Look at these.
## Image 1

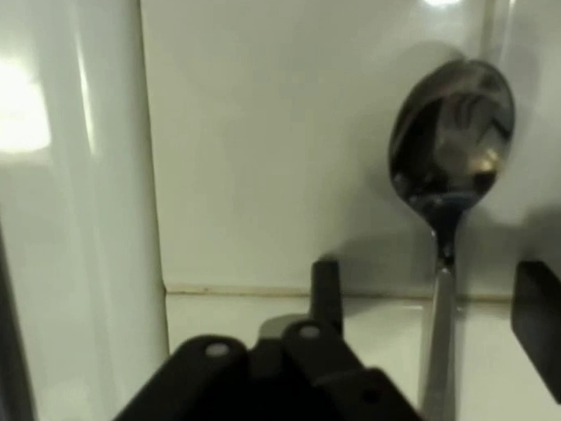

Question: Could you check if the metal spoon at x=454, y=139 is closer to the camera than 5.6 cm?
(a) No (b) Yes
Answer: (a)

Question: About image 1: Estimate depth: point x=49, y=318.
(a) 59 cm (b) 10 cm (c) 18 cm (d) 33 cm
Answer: (c)

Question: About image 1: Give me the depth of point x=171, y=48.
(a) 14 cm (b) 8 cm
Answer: (a)

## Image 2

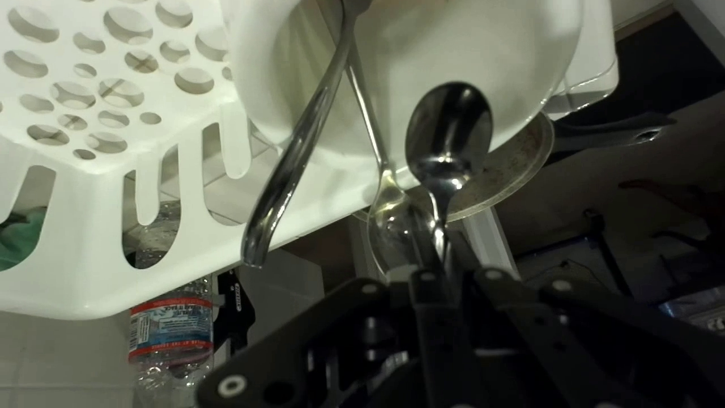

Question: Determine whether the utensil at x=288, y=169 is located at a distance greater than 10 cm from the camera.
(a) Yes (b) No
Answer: (a)

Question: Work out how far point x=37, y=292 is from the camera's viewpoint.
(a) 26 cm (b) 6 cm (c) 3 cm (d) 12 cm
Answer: (a)

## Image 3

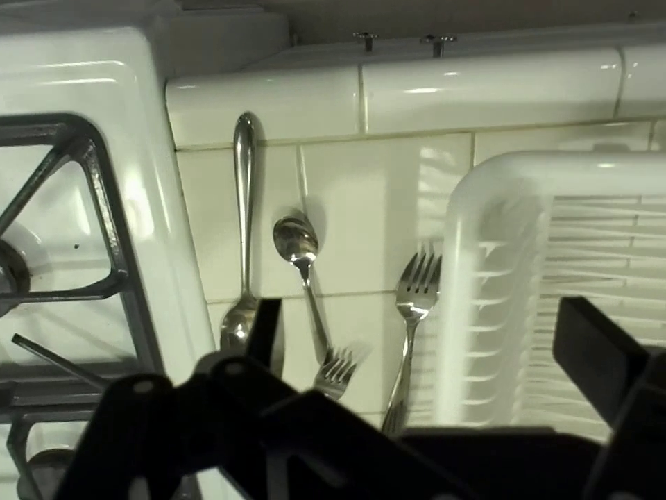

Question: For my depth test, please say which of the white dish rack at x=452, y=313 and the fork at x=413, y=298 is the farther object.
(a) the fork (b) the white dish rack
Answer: (a)

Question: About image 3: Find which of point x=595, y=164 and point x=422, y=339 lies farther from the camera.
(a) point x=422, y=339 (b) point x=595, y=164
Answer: (a)

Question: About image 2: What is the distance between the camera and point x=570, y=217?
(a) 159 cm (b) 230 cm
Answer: (b)

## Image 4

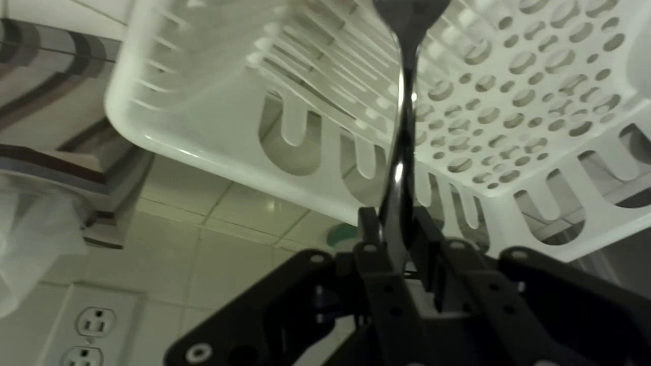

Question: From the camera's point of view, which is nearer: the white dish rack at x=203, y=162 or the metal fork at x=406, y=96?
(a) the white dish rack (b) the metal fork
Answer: (b)

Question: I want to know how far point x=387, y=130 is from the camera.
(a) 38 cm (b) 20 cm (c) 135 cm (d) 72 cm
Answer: (a)

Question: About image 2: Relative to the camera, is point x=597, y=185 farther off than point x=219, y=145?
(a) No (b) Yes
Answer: (b)

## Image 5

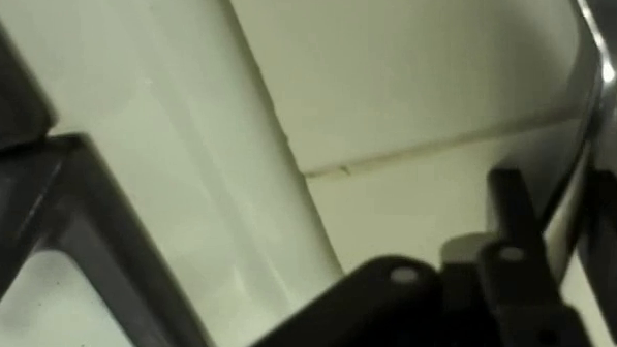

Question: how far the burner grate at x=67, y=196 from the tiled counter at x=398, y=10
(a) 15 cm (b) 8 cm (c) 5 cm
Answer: (b)

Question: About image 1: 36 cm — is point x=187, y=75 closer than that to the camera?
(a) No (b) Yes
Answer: (b)

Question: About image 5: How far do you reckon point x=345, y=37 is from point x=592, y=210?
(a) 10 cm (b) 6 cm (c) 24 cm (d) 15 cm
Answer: (b)

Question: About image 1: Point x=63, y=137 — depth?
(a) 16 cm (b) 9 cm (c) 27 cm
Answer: (a)

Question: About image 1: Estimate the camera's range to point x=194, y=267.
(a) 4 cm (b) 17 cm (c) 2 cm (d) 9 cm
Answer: (b)

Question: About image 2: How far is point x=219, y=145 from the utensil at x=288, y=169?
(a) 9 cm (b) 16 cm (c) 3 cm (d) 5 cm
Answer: (b)

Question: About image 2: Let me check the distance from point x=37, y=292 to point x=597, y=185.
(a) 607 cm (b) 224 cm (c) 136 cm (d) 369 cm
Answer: (b)

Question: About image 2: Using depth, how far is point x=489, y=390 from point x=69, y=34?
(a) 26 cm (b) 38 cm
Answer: (a)

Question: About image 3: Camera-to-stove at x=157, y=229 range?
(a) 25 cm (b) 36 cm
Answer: (b)

